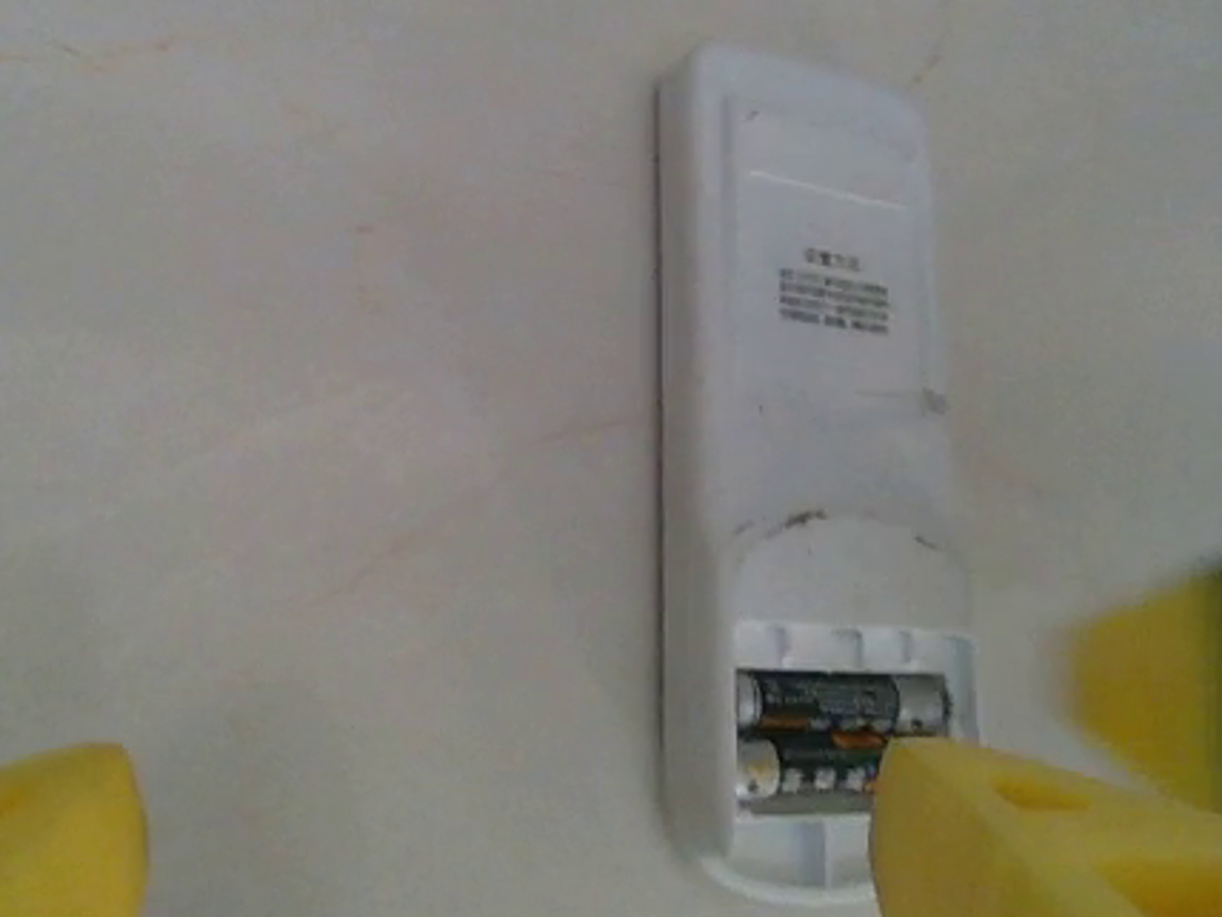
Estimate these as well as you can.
What does the white elongated plastic remote control measure lengthwise in centimetres? No need to be exact.
Answer:
14
Looking at this photo, what's the depth of the white elongated plastic remote control in centimetres? No need to be exact.
Answer:
18
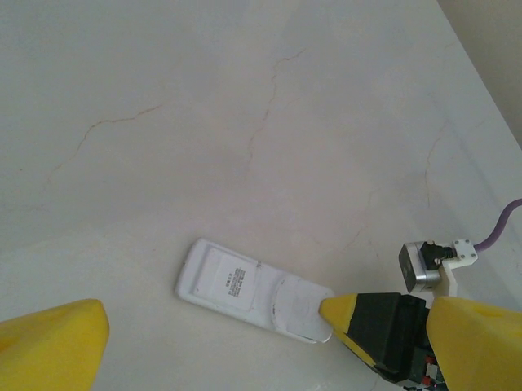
Looking at this photo, what's the depth of the white elongated plastic remote control in centimetres? No need to be exact.
Answer:
28
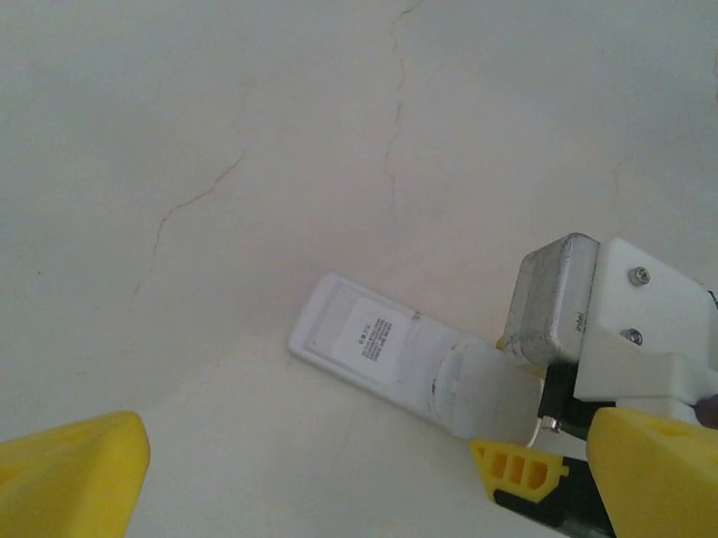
Looking at this photo, what's the depth of the white elongated plastic remote control in centimetres? No need to be exact.
Answer:
25
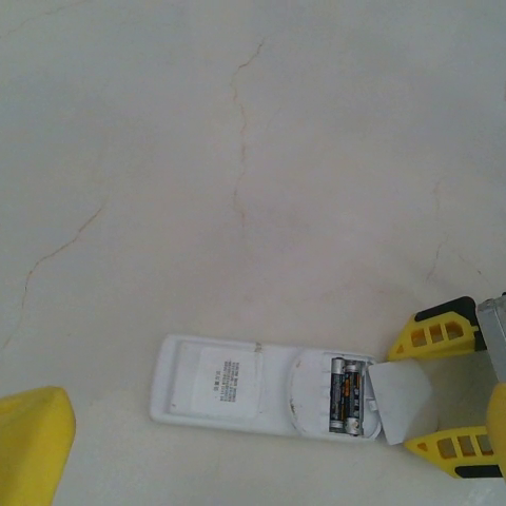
Looking at this photo, what's the depth of the small printed label at pixel <226, 390> in centimetres? No need to be exact.
Answer:
26
